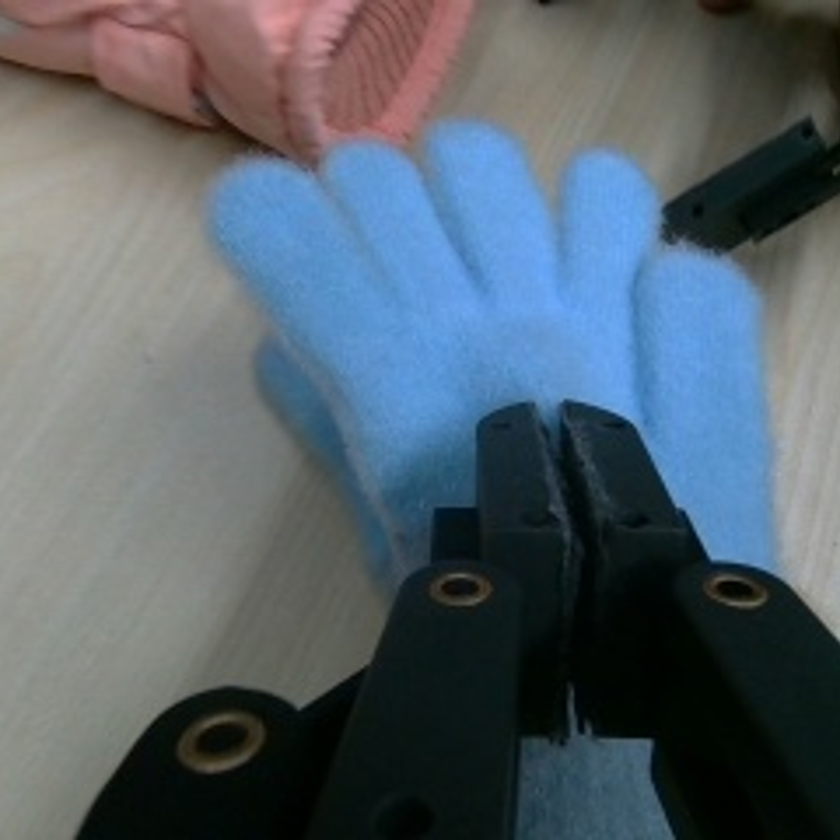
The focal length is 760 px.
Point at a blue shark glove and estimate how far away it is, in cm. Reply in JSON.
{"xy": [460, 302], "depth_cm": 14.2}
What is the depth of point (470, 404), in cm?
12.9
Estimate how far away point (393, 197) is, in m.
0.150
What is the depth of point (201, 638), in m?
0.135
